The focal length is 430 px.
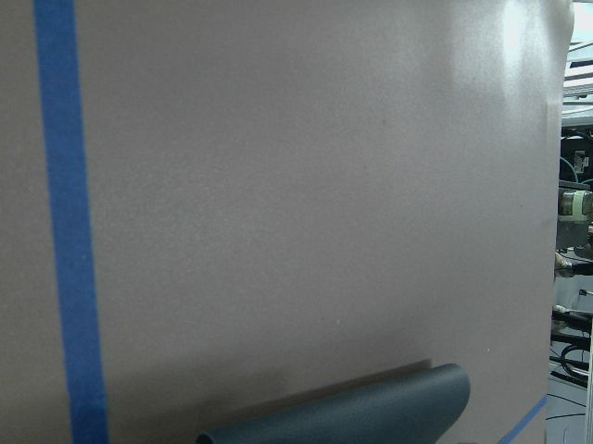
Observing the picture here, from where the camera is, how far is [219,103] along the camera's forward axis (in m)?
0.157

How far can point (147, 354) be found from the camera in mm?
146

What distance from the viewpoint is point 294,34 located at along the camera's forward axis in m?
0.178

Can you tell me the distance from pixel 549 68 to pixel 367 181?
266mm

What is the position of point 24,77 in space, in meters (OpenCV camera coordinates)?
(-0.074, -0.039, 0.115)

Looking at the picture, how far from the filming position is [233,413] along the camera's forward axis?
0.565ft

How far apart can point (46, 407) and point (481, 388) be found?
30.7cm

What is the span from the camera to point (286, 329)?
18.9 centimetres

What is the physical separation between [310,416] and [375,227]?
9.8cm

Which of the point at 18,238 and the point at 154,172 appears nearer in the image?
the point at 18,238

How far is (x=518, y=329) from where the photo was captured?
37.3 centimetres

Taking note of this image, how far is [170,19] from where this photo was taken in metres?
0.142

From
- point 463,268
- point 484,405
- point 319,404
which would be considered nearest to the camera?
point 319,404

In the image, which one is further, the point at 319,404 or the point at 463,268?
the point at 463,268

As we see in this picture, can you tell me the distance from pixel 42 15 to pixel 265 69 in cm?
7.8

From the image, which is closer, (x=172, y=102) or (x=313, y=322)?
(x=172, y=102)

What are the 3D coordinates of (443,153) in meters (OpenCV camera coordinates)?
(0.091, -0.042, 0.265)

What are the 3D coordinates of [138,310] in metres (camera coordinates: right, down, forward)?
(-0.053, 0.030, 0.142)

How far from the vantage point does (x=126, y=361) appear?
0.141 metres

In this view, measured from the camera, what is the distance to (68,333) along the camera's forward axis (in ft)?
0.420

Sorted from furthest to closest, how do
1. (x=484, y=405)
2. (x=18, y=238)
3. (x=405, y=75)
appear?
(x=484, y=405)
(x=405, y=75)
(x=18, y=238)

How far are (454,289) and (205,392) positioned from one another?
190 mm

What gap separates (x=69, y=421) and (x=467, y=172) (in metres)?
0.259
